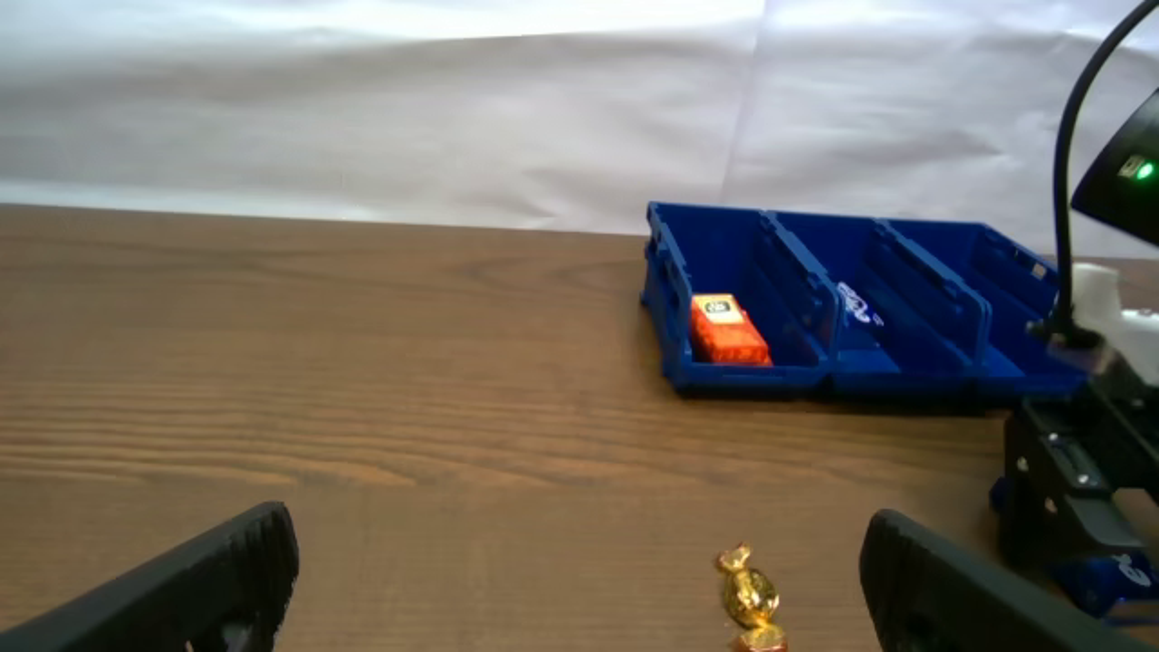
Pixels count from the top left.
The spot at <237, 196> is 0.020 meters above the tabletop.
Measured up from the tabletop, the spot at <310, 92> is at 0.124 meters.
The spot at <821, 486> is 0.000 meters above the tabletop.
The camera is 0.247 meters above the tabletop.
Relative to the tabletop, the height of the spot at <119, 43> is 0.155 meters.
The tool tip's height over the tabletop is 0.165 meters.
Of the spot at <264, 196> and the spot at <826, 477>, the spot at <826, 477> is lower.
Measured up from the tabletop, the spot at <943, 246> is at 0.061 meters.
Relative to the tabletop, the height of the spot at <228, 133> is 0.082 meters.
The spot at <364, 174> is 0.051 meters above the tabletop.
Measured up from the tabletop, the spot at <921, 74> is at 0.178 meters.
